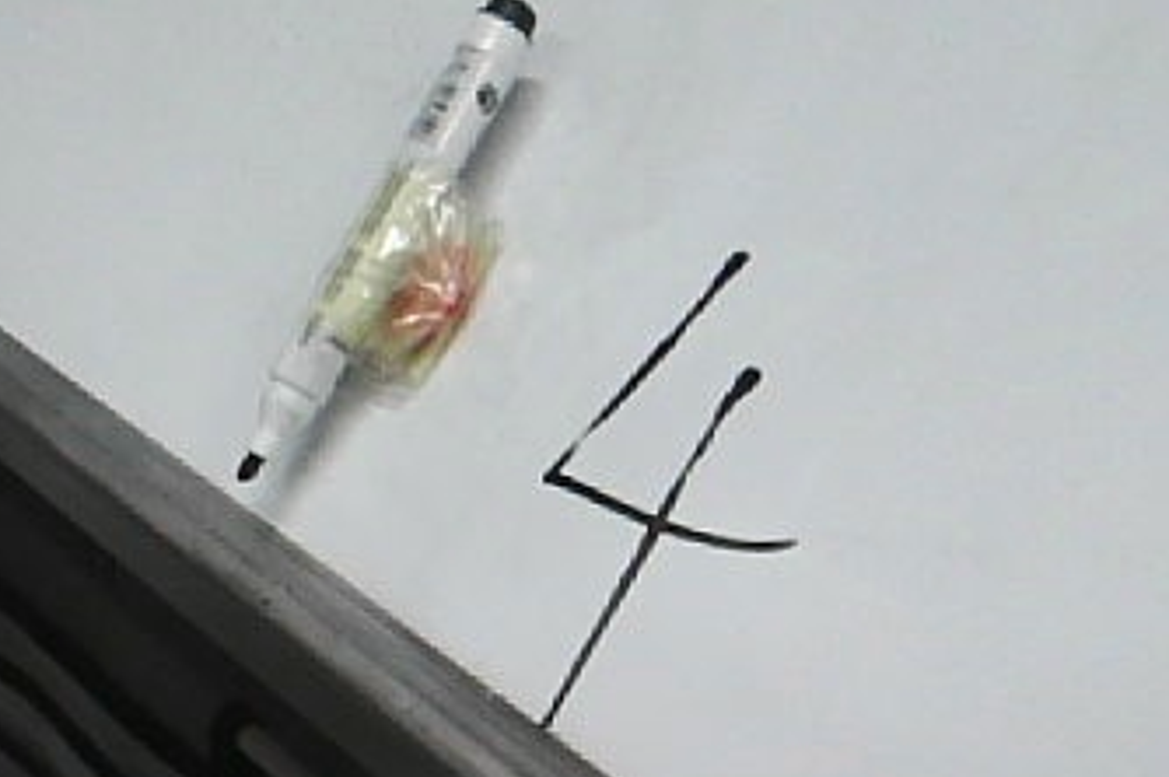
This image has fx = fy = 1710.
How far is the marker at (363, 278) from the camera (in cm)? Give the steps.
Real span ≈ 12.6 cm
Edge pixels: (251, 477), (520, 2)
Span in the image = √((520 - 251)² + (477 - 2)²) = 546 px
Depth = focal length · real span / span in the image = 1710 · 12.6 / 546 = 39.5 cm
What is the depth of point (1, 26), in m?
0.569
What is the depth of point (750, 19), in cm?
38.7
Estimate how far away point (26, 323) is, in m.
0.507
